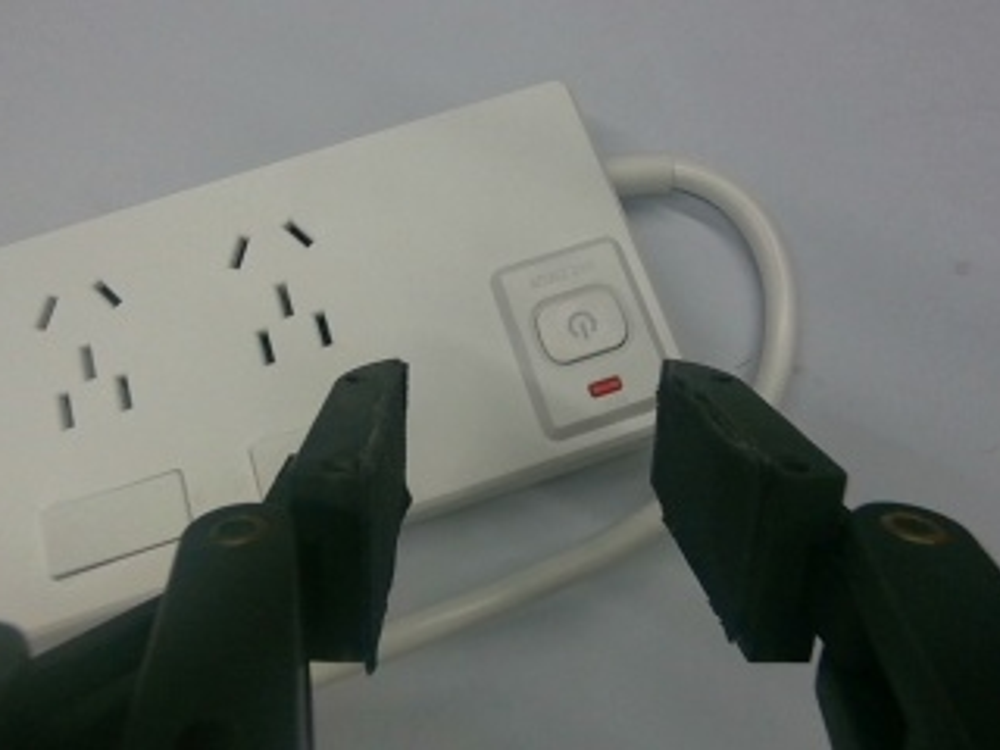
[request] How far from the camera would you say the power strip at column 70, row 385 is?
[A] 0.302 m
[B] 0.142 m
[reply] B
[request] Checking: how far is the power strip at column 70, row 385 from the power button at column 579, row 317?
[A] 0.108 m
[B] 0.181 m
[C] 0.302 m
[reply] A
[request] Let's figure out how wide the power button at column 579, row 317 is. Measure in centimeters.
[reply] 1.7 cm.
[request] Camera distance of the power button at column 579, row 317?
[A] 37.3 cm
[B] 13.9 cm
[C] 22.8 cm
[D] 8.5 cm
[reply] B
